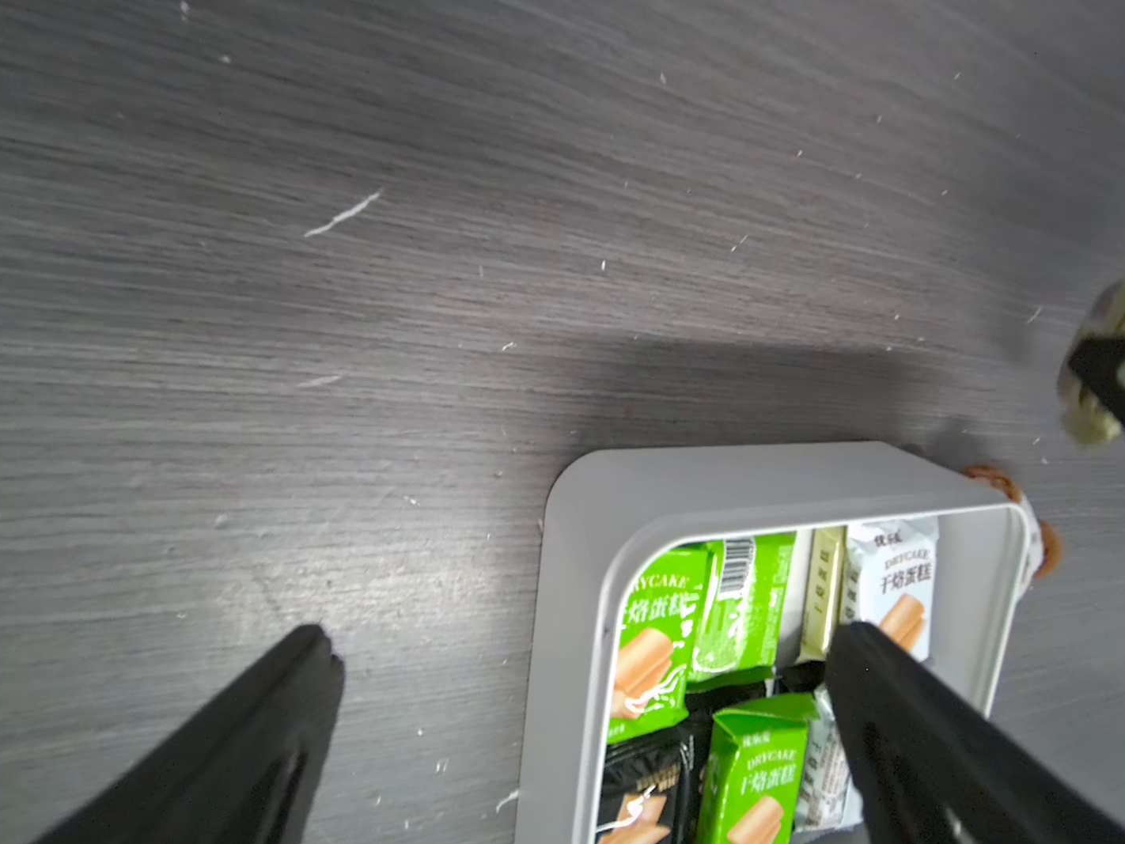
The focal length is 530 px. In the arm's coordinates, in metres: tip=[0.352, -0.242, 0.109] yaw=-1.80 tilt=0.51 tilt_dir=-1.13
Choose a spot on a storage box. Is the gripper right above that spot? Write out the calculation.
Storage box: at (635, 503)
Where the gripper would land: (454, 481)
Error right in the image: about 0.045 m
Error up in the image: about 0.000 m
Image right, in the arm's axes = (cos(yaw), sin(yaw)) = (cos(-1.80), sin(-1.80)) = (-0.227, -0.974)
Image up, in the arm's axes = (-sin(yaw), cos(yaw)) = (0.974, -0.227)
Move = error right * image right + error up * image up = 0.045 * (-0.227, -0.974) + 0.000 * (0.974, -0.227) = (-0.010, -0.044) m
New position = tip + move = (0.352, -0.242) + (-0.010, -0.044) = (0.342, -0.286) m
Distance to move = sqrt((-0.010)^2 + (-0.044)^2) = 0.045 m
Lined up (within 0.02 m)? 0.045 >= 0.02, so no
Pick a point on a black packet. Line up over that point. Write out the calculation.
Black packet: at (651, 766)
Where the gripper would land: (454, 481)
Error right in the image: about 0.058 m
Error up in the image: about -0.096 m
Image right, in the arm's axes = (cos(yaw), sin(yaw)) = (cos(-1.80), sin(-1.80)) = (-0.227, -0.974)
Image up, in the arm's axes = (-sin(yaw), cos(yaw)) = (0.974, -0.227)
Move = error right * image right + error up * image up = 0.058 * (-0.227, -0.974) + (-0.096) * (0.974, -0.227) = (-0.107, -0.035) m
New position = tip + move = (0.352, -0.242) + (-0.107, -0.035) = (0.245, -0.277) m
Distance to move = sqrt((-0.107)^2 + (-0.035)^2) = 0.113 m
Lined up to begin with (within 0.02 m)? 0.113 >= 0.02, so no
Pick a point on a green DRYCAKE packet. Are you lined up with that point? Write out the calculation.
Green DRYCAKE packet: at (757, 754)
Where the gripper would land: (454, 481)
Error right in the image: about 0.108 m
Error up in the image: about -0.111 m
Image right, in the arm's axes = (cos(yaw), sin(yaw)) = (cos(-1.80), sin(-1.80)) = (-0.227, -0.974)
Image up, in the arm's axes = (-sin(yaw), cos(yaw)) = (0.974, -0.227)
Move = error right * image right + error up * image up = 0.108 * (-0.227, -0.974) + (-0.111) * (0.974, -0.227) = (-0.133, -0.080) m
New position = tip + move = (0.352, -0.242) + (-0.133, -0.080) = (0.219, -0.322) m
Distance to move = sqrt((-0.133)^2 + (-0.080)^2) = 0.155 m
Lined up (within 0.02 m)? 0.155 >= 0.02, so no
